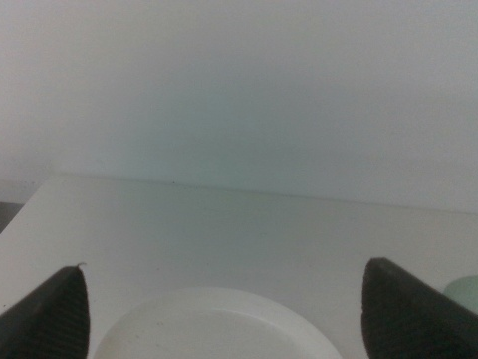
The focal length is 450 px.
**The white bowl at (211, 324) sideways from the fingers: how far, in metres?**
0.003 m left

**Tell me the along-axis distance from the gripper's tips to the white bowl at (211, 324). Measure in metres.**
0.225 m

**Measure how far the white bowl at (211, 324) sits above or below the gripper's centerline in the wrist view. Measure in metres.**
0.189 m down

